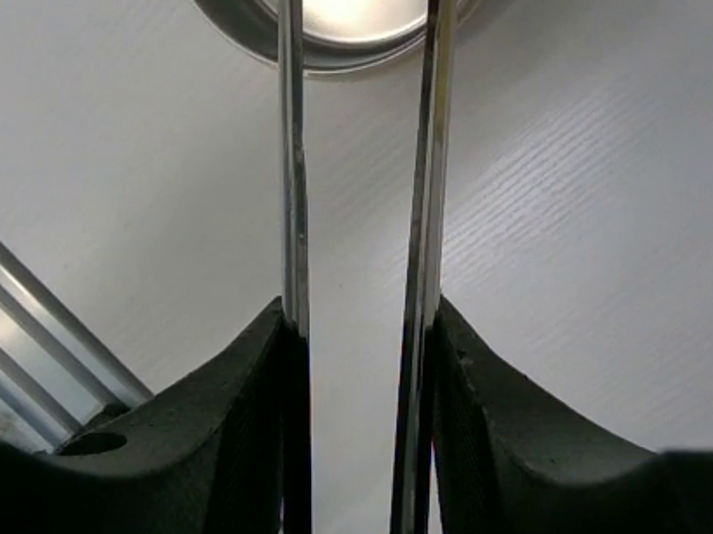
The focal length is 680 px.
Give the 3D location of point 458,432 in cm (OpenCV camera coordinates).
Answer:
(1.2, 1.9, 8.1)

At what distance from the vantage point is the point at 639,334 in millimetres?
293

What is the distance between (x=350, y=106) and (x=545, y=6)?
86 mm

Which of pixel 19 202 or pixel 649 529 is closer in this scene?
pixel 649 529

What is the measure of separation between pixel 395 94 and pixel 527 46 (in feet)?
0.181

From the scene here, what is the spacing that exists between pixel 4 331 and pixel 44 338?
22mm

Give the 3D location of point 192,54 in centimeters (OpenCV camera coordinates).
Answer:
(-6.9, -8.9, 28.3)

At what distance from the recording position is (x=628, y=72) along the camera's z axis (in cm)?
25.2

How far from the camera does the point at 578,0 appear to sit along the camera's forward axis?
0.246 m

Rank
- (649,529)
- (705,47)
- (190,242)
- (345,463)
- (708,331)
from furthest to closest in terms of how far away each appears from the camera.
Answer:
(345,463), (190,242), (708,331), (705,47), (649,529)

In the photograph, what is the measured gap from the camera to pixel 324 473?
0.354 m

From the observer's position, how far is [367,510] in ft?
1.173

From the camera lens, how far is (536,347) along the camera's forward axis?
304mm

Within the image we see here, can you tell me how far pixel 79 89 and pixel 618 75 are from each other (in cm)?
22.8

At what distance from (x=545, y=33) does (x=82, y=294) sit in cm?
24.7

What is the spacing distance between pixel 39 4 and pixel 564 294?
0.846 feet

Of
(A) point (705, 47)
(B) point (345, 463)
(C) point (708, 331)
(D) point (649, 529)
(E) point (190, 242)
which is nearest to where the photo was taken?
(D) point (649, 529)

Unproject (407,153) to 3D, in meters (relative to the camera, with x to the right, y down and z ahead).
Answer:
(0.021, -0.047, 0.282)

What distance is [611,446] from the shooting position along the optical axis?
75 millimetres

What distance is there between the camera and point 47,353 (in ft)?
1.177

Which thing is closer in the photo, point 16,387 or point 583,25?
point 583,25

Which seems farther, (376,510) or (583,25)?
(376,510)

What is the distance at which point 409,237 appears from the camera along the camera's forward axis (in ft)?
0.968
